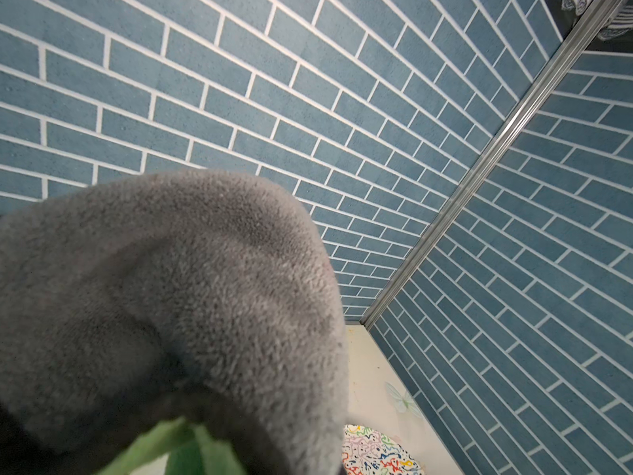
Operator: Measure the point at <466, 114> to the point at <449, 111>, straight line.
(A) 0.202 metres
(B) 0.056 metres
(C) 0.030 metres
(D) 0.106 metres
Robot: B
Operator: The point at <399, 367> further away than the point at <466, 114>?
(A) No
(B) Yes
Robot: B
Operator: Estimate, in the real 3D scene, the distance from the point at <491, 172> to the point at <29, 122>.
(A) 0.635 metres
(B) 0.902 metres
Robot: B
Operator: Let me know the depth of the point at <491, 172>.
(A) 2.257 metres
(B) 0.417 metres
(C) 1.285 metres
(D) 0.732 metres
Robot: D
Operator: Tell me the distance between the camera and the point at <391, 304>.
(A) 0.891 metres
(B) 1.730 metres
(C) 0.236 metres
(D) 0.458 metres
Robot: A
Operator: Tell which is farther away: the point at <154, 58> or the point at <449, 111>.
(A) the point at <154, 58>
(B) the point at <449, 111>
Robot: B
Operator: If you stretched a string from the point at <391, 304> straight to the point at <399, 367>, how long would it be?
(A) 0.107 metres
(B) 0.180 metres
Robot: B
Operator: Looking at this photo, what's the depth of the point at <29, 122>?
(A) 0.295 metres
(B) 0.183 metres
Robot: A
